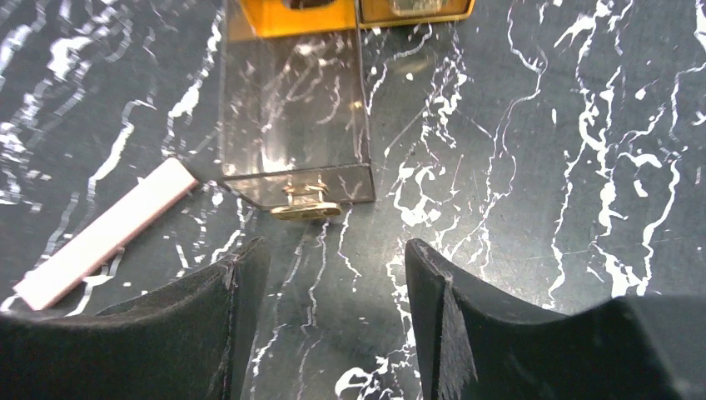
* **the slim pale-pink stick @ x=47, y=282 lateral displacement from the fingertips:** left 192 mm
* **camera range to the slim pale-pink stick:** 234 mm
